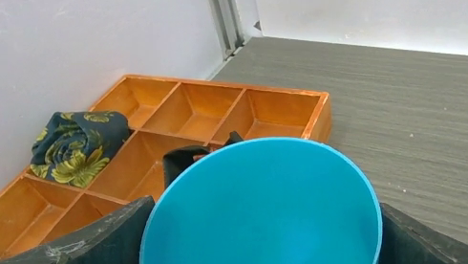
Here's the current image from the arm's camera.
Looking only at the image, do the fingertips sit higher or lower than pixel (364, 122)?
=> lower
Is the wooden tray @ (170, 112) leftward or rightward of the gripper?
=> left
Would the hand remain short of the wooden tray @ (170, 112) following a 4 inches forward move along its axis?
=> yes
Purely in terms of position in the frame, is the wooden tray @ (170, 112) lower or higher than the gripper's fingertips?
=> higher
